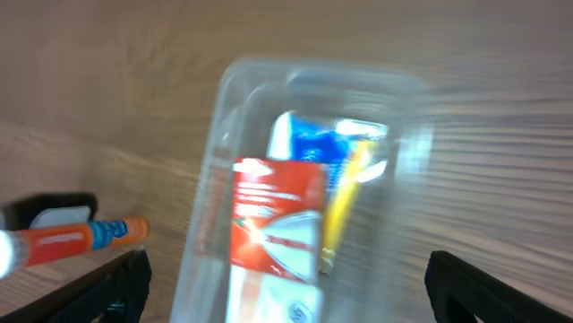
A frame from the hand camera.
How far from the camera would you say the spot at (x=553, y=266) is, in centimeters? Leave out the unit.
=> 22.3
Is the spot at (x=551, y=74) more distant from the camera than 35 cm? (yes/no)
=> no
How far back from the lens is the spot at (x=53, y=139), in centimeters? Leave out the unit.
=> 37.8
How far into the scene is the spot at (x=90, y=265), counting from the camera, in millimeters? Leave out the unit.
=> 342
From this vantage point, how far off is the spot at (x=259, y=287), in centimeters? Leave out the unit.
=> 23.3
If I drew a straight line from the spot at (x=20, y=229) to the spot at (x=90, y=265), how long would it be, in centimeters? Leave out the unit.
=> 9.1
